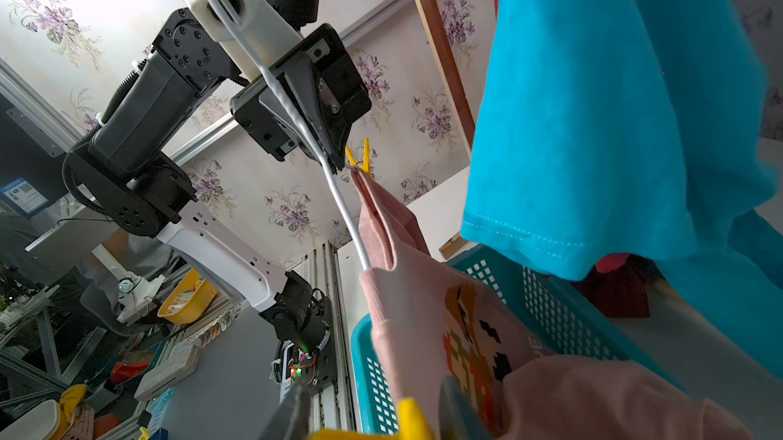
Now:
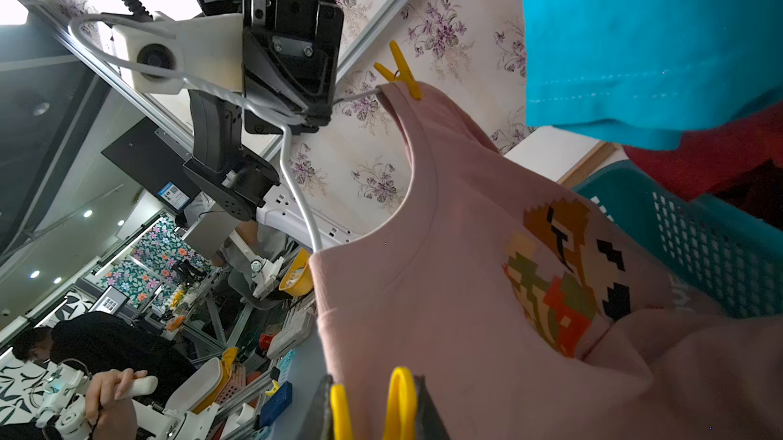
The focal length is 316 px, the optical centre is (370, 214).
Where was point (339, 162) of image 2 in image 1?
[252, 185]
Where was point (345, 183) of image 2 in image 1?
[256, 207]
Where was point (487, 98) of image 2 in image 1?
[400, 151]
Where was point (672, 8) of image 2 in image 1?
[565, 208]
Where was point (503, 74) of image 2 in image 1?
[416, 133]
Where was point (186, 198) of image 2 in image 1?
[44, 200]
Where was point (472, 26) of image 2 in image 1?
[394, 87]
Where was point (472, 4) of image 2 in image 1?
[396, 69]
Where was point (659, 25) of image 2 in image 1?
[557, 214]
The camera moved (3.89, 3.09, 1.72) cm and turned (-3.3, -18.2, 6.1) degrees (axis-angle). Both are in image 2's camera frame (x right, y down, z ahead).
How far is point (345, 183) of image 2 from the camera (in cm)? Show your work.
Match in image 1: (256, 207)
Lens distortion: small
Corrected for the turn = (256, 207) rotated by (3.3, 18.2, -6.1) degrees = (360, 196)
Disparity in x = 360 − 345 = 15 px
Pixels from centre = 360 − 370 = -10 px
Depth = (focal length × move right − pixels from centre × move ahead) / disparity = (316 × 3.89 − (-10) × 1.72) / 15 = (1229.24 − (-17.2)) / 15 = 1246.44 / 15 = 83.1 cm
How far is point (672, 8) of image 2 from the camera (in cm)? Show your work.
Match in image 1: (565, 208)
Lens distortion: small, but non-square pixels can throw off triangulation
Estimated depth ≈ 8.3 cm
